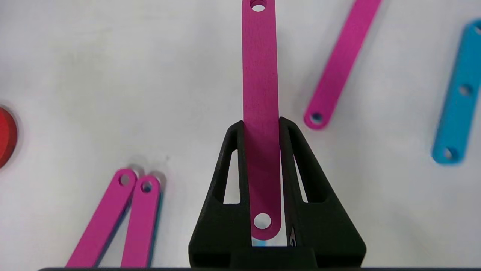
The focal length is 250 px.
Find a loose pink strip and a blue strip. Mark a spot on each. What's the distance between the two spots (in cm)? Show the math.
Loose pink strip: at (339, 64), depth ≈ 18.5 cm
Blue strip: at (456, 98), depth ≈ 17.9 cm
Difference across the image ≈ 8.8 cm
Depth difference = 18.5 - 17.9 = 0.6 cm
Total distance = √(difference across the image² + depth difference²) = √(8.8² + 0.6²) = 8.8 cm
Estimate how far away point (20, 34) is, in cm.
24.1
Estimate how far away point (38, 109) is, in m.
0.225
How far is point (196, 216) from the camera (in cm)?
19.2
